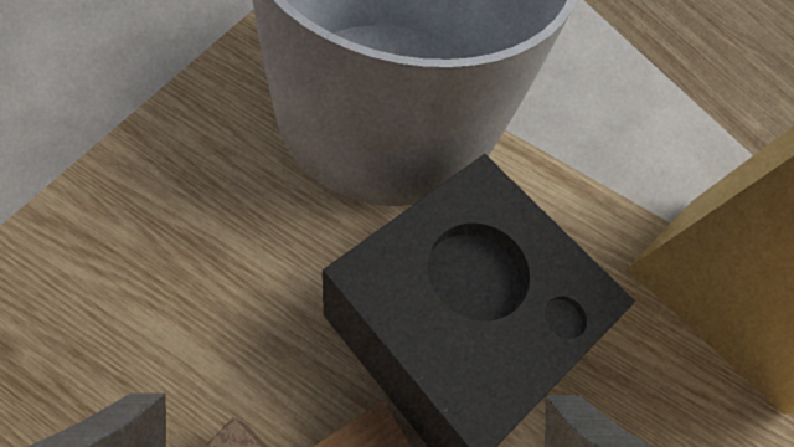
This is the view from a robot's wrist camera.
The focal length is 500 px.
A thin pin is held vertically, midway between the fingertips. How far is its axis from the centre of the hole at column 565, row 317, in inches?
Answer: 4.2
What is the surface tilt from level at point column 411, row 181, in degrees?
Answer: 87
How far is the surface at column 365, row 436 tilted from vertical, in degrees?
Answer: 90
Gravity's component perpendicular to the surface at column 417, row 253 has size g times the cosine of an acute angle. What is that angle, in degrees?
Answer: 0
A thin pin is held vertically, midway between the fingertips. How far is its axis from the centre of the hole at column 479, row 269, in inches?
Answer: 3.6
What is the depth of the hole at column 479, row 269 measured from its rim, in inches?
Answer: 0.5
